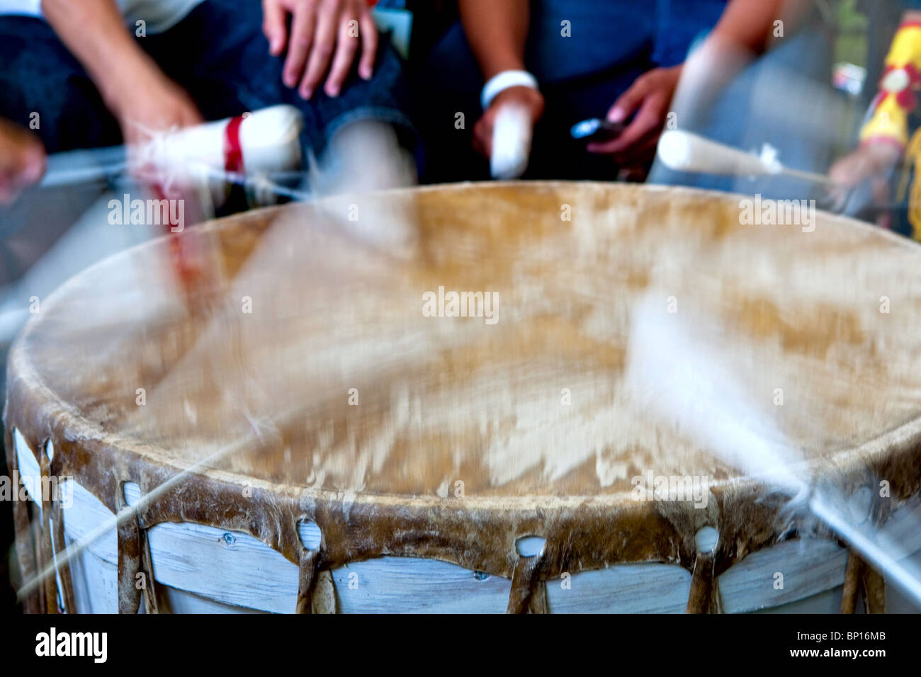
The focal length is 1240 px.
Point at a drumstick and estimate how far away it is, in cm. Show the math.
Position in the image: (723, 158)
Endpoints: (659, 146), (839, 184)
Size in the image = √((839 − 659)² + (184 − 146)²) = 184 px
Physical size ≈ 19.0 cm
Distance = focal length × physical size ÷ size in the image = 1240 × 19.0 ÷ 184 = 128.0 cm
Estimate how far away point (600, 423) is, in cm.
82.5
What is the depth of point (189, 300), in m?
0.956
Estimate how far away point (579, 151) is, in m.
1.598
